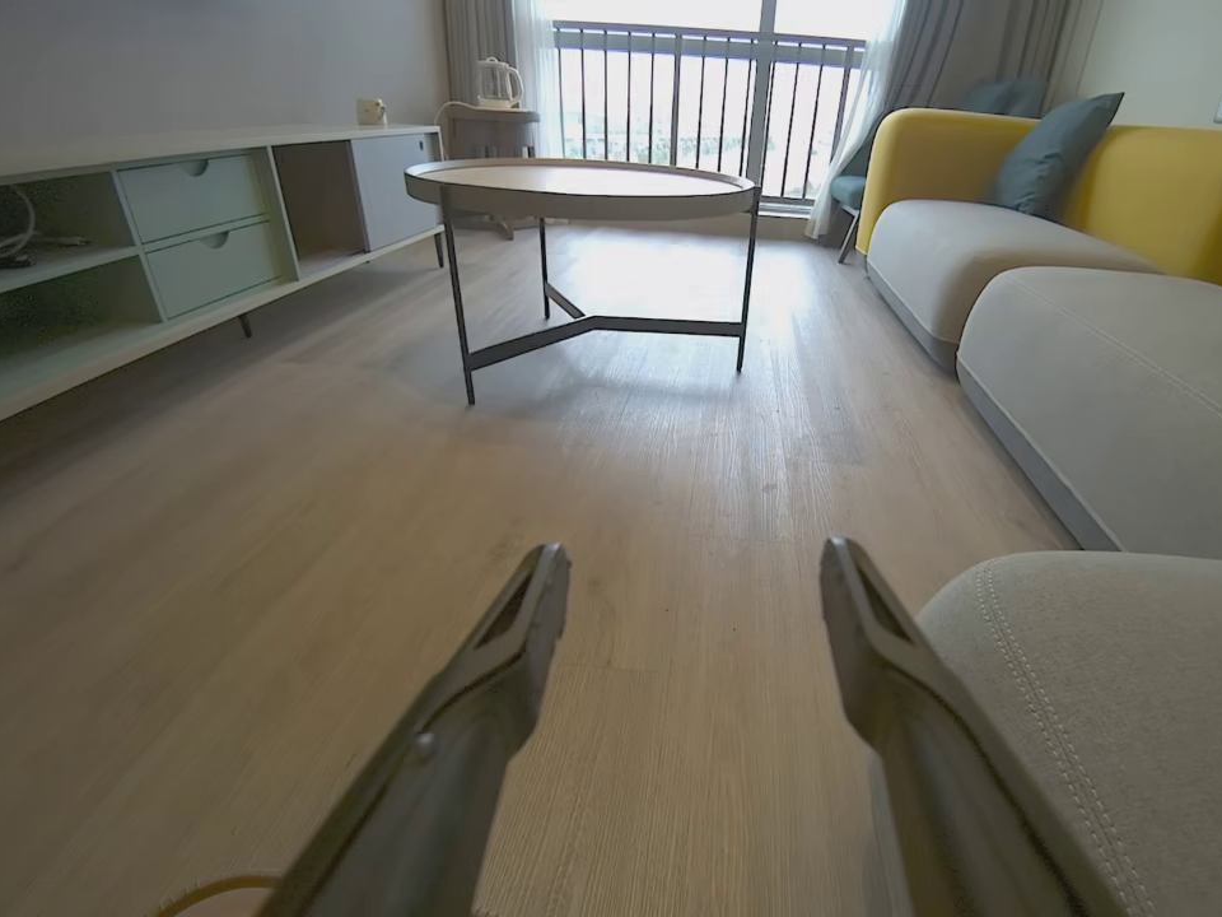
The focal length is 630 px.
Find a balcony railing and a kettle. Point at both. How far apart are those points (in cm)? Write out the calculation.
Balcony railing: at (680, 97), depth ~ 327.2 cm
Kettle: at (499, 78), depth ~ 285.8 cm
Gap in the image plane ~ 83.7 cm
Depth gap = 327.2 - 285.8 = 41.4 cm
Distance = sqrt(gap in the image plane**2 + depth gap**2) = sqrt(83.7**2 + 41.4**2) = 93.4 cm
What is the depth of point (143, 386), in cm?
145.8
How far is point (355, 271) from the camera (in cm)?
242.0
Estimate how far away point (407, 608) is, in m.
0.865
